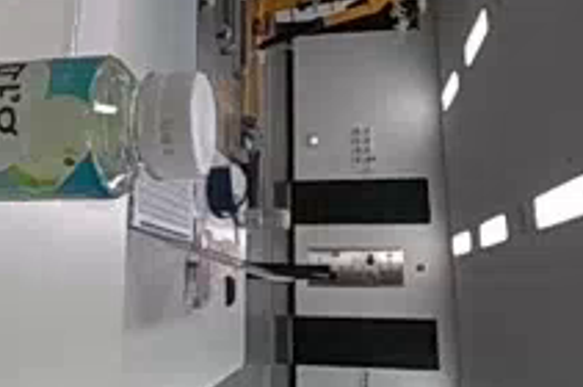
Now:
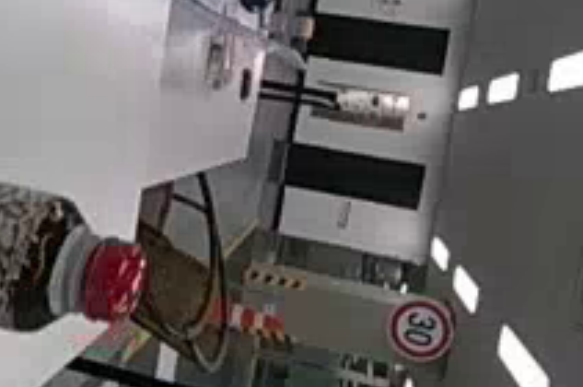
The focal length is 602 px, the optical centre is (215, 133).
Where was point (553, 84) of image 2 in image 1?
[541, 221]
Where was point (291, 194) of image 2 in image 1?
[304, 374]
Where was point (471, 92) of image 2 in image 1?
[463, 237]
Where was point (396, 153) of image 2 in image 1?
[402, 310]
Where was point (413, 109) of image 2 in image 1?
[409, 261]
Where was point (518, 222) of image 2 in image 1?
[547, 373]
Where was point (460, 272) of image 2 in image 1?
out of view
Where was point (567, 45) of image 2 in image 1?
[543, 182]
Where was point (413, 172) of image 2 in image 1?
[424, 329]
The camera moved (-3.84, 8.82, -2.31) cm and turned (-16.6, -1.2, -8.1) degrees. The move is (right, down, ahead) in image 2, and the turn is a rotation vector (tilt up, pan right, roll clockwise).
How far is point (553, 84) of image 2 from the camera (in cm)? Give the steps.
Match in image 1: (541, 221)
Lens distortion: small
With the camera's turn undone = (541, 221) rotated by (16.6, 1.2, 8.1) degrees = (550, 92)
Parallax in y = 92 − 84 = 8 px, too small to triangulate
Depth ≈ 476.7 cm
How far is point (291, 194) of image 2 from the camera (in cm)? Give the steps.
Match in image 1: (304, 374)
Lens distortion: small
With the camera's turn undone = (304, 374) rotated by (16.6, 1.2, 8.1) degrees = (290, 199)
Parallax in y = 199 − 194 = 5 px, too small to triangulate
Depth ≈ 859.1 cm
